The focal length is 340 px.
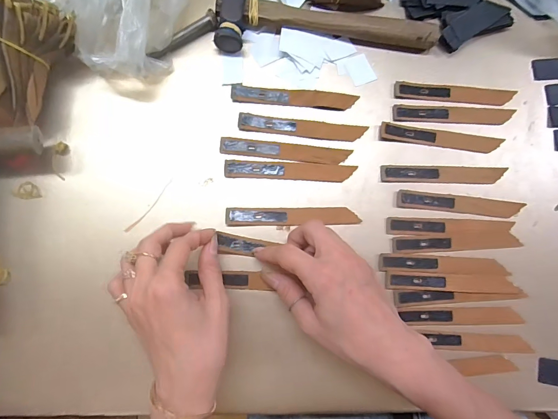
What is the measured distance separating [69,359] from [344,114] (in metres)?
0.34

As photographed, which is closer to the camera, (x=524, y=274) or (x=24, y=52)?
(x=24, y=52)

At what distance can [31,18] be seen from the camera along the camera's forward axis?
0.27 meters

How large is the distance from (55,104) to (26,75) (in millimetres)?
36

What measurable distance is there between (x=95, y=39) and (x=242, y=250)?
0.23 m

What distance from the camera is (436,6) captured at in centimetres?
34.4

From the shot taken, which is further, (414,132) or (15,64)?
(414,132)

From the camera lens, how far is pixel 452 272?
1.051 feet

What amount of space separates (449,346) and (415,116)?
0.22m

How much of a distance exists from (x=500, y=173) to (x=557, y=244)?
0.290 feet

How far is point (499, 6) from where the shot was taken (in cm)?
34.9

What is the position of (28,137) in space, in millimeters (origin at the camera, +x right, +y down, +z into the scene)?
(-208, -60, 286)

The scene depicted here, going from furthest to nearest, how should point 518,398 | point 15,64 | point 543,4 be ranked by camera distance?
point 543,4
point 518,398
point 15,64

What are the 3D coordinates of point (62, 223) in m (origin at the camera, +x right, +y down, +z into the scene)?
(-0.196, 0.012, 0.312)

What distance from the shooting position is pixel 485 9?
1.136 ft

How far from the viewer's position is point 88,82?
326mm

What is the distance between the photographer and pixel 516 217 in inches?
13.05

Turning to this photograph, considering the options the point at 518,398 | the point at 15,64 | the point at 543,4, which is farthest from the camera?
the point at 543,4

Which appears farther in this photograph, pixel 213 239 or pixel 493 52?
pixel 493 52

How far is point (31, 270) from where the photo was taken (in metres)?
0.31

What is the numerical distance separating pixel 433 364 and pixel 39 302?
0.33m

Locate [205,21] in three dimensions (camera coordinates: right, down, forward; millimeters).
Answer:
(-71, -182, 331)

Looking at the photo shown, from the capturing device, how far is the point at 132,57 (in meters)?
0.29
